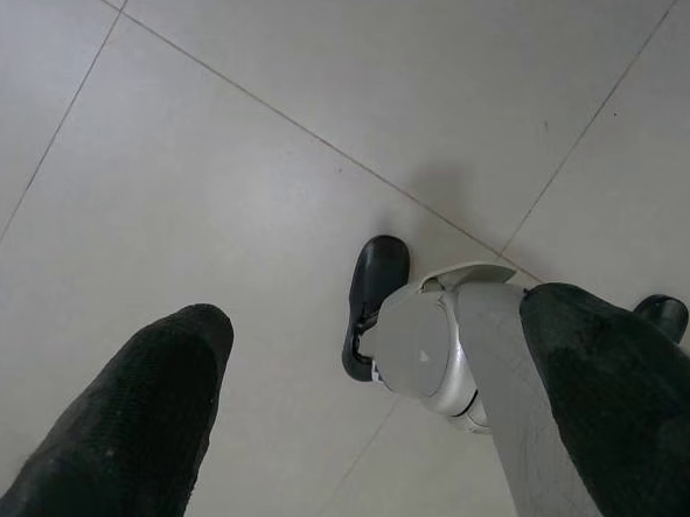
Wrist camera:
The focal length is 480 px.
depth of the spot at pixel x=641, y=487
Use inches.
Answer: About 2.5 in.
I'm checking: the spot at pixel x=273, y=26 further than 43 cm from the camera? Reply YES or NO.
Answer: YES
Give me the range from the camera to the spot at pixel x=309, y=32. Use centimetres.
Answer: Maybe 57.0 cm.
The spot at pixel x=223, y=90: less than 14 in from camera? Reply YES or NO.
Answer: NO
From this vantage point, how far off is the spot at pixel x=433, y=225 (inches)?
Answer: About 23.7 in from the camera.
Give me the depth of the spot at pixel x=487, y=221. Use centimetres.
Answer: Close to 60.2 cm.
